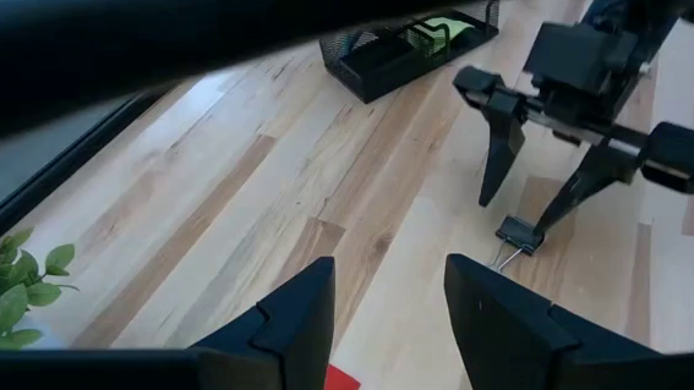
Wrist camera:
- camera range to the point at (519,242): 12.4 inches
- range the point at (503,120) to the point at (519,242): 3.9 inches
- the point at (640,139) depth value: 10.1 inches
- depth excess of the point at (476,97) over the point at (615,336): 10.7 inches
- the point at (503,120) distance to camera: 12.1 inches
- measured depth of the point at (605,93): 9.8 inches
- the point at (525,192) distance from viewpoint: 13.9 inches
